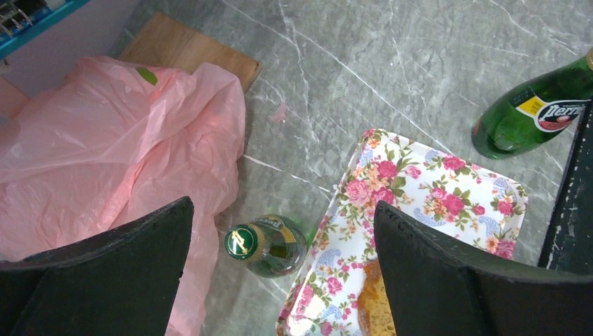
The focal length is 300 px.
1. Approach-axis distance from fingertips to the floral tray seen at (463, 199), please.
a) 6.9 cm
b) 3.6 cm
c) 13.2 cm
c
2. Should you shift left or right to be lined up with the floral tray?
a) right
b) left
a
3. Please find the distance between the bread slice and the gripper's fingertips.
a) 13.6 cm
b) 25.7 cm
b
